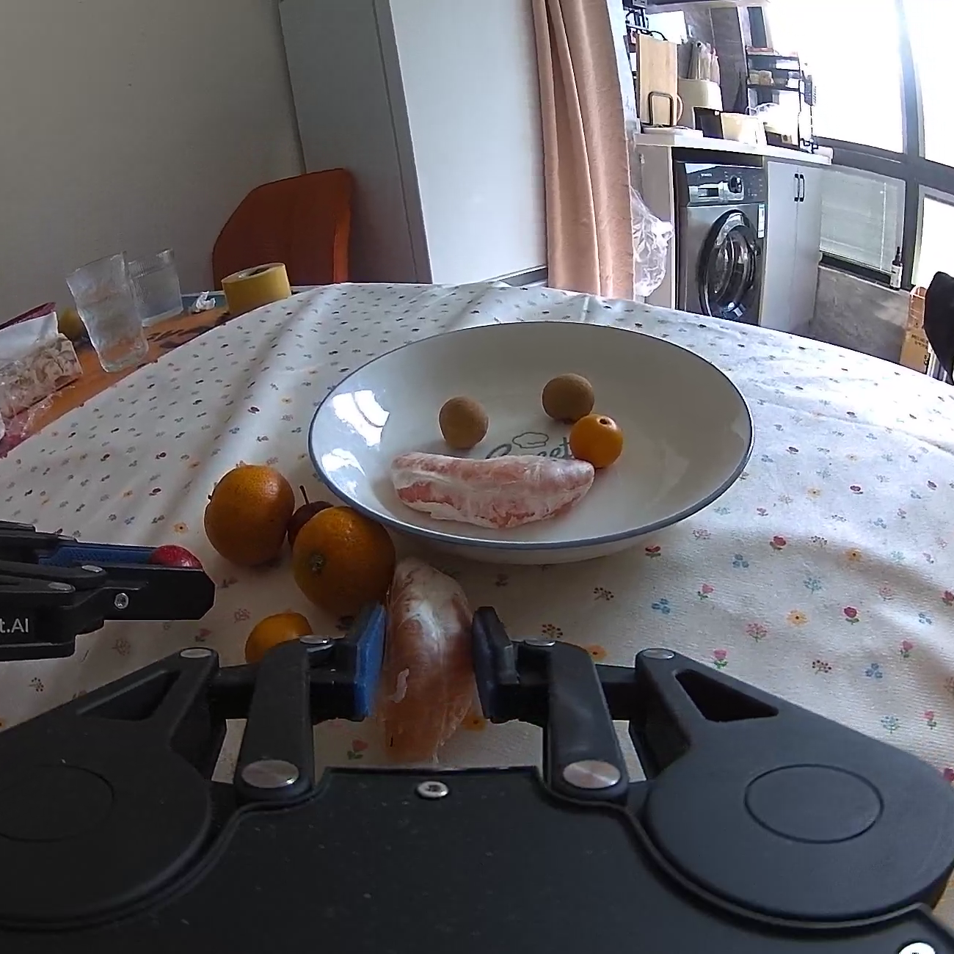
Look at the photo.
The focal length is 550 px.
Input: What gripper opening do I need for the peeled pink pomelo segment at pixel (503, 492)? Measure in mm.
Output: 28 millimeters
Input: Along whichever side is longest, how long is the peeled pink pomelo segment at pixel (503, 492)? Measure in mm.
Output: 81 millimeters
Input: how far is it the white plate at pixel (682, 415) to the peeled pink pomelo segment at pixel (503, 492)
Measure in mm.
Output: 109 millimeters
